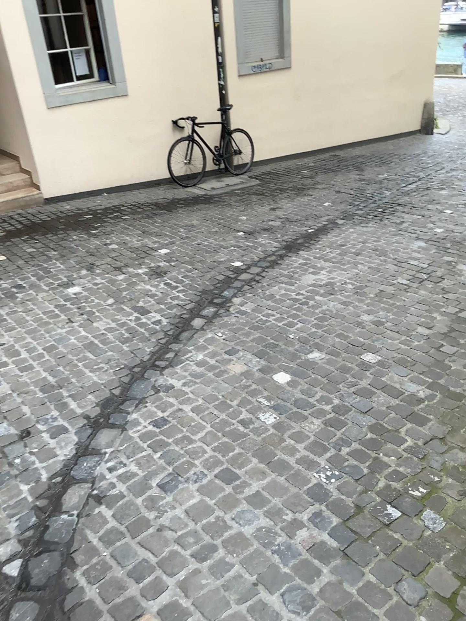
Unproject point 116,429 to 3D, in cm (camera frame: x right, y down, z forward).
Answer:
(-57, 62, 254)

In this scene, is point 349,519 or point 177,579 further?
point 349,519

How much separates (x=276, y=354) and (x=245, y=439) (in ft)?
2.71

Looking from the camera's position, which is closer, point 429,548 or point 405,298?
point 429,548

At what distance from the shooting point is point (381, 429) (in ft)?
7.90

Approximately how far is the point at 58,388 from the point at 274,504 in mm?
1480

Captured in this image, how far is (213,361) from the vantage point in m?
3.10

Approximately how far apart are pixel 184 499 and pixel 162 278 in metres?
2.48

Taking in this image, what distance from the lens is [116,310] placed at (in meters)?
3.80

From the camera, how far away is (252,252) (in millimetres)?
4727

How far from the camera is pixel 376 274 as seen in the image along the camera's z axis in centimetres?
421

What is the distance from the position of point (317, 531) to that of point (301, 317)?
72.7 inches

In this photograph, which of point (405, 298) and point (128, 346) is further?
point (405, 298)

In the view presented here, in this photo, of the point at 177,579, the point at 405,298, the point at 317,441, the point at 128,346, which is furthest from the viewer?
the point at 405,298

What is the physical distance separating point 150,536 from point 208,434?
62cm

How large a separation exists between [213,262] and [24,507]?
9.34 feet

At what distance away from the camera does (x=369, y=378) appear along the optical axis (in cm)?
283

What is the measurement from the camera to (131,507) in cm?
206

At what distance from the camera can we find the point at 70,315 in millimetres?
3738

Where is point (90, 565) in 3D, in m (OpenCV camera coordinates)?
(-0.50, 0.93, 1.83)

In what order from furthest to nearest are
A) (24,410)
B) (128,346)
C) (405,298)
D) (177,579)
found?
1. (405,298)
2. (128,346)
3. (24,410)
4. (177,579)

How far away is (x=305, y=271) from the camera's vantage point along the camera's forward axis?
14.2 ft

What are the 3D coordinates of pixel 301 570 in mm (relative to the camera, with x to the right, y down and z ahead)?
(231, 893, 1730)
